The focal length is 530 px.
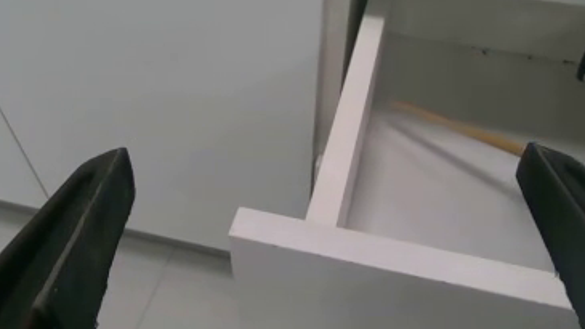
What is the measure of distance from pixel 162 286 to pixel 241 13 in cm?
46.8

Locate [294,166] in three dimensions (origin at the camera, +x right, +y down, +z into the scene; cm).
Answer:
(-0.1, 0.2, 54.9)

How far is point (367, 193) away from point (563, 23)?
297mm

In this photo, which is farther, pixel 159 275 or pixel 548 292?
pixel 159 275

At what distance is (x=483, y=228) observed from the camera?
0.45 m

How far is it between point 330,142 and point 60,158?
44.4cm

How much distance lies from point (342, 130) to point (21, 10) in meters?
0.34

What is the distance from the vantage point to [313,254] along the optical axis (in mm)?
234

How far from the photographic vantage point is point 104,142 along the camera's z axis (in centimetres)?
59.5

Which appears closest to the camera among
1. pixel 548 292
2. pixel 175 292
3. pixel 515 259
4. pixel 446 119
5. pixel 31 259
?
pixel 31 259

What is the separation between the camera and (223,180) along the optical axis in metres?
0.59

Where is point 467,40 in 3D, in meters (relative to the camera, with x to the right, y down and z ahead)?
(0.197, -0.140, 0.606)

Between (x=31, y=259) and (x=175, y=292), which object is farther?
(x=175, y=292)

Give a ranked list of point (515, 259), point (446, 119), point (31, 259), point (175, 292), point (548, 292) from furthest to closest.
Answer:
point (175, 292) > point (446, 119) > point (515, 259) > point (548, 292) > point (31, 259)

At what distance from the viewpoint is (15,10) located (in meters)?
0.49

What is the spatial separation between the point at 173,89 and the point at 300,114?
12.6 centimetres

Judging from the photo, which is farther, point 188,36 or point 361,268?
point 188,36

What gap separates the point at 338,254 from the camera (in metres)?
0.23

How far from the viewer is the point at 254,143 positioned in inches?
21.24

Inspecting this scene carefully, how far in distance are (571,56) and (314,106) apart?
31.9 cm

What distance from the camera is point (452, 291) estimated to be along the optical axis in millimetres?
229

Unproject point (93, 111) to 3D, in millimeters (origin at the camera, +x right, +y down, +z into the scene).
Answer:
(-215, -56, 562)

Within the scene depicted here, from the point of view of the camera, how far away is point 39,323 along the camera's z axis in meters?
0.08
